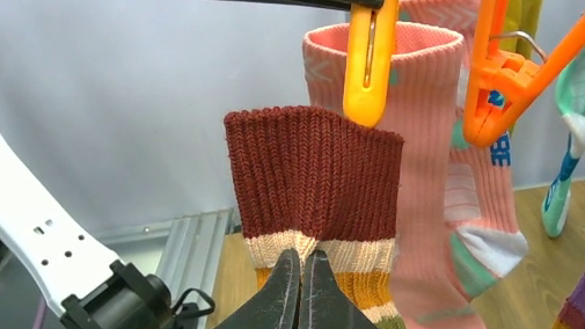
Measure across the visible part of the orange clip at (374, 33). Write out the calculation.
Physical size ≈ 1.5 cm
Opposite edges: (350, 31), (394, 35)
Size in pixels = √((394 − 350)² + (35 − 31)²) = 44 px
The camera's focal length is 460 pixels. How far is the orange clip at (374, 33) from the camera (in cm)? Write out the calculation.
Distance = focal length × physical size ÷ size in pixels = 460 × 1.5 ÷ 44 = 15.7 cm
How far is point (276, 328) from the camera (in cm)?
8.5
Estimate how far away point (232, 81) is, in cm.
58.9
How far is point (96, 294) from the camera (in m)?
0.387
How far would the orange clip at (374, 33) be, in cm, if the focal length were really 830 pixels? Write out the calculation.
Distance = focal length × physical size ÷ size in pixels = 830 × 1.5 ÷ 44 = 28.3 cm
